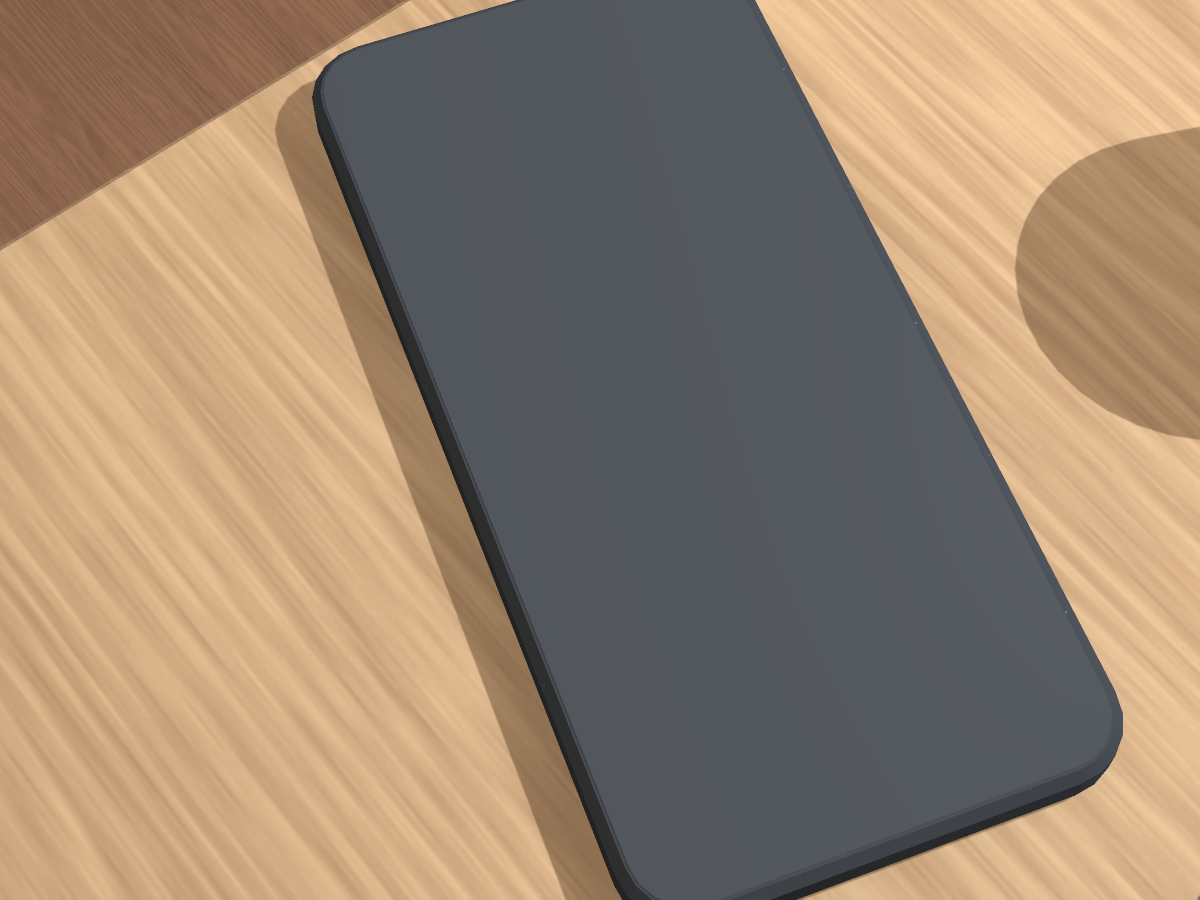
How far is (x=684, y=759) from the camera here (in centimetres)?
31.5

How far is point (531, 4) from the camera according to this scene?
1.238 feet

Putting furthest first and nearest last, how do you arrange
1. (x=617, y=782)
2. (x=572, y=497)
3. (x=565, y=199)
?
1. (x=565, y=199)
2. (x=572, y=497)
3. (x=617, y=782)

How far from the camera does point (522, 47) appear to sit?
0.373 meters

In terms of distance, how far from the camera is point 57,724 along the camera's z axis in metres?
0.325

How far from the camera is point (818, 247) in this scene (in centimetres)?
35.5

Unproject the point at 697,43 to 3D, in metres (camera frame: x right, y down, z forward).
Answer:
(0.016, -0.067, 0.374)

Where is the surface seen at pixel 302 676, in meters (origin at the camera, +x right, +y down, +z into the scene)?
(-0.043, 0.033, 0.329)

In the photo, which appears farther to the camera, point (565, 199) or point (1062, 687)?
point (565, 199)

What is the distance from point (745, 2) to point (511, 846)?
148 millimetres

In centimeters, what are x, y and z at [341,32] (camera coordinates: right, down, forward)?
(-17.9, -29.0, 157.0)

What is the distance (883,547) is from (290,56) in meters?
1.288

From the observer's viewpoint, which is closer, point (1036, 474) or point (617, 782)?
point (617, 782)

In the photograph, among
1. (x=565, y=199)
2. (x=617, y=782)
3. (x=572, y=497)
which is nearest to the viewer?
(x=617, y=782)

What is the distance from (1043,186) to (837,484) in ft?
0.232

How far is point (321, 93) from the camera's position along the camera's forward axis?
369 mm

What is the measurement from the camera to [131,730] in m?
0.325

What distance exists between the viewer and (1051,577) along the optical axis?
329mm

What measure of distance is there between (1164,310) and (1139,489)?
0.108 ft

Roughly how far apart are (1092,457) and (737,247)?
0.064m

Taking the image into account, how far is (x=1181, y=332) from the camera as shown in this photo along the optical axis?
358 mm

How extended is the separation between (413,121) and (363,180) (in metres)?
0.014
